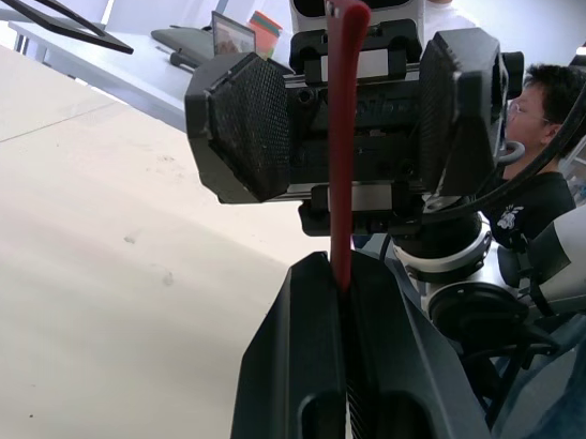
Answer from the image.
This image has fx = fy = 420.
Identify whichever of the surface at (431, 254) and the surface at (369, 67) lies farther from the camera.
surface at (431, 254)

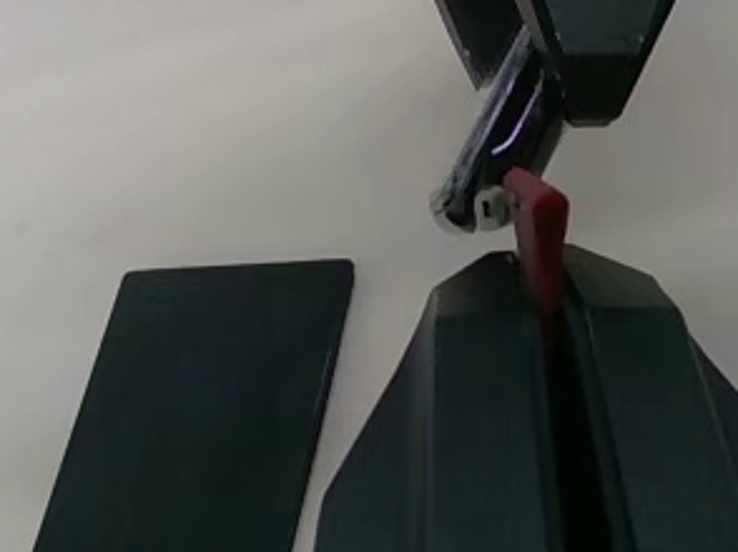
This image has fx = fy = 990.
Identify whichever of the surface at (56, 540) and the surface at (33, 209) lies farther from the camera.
surface at (33, 209)

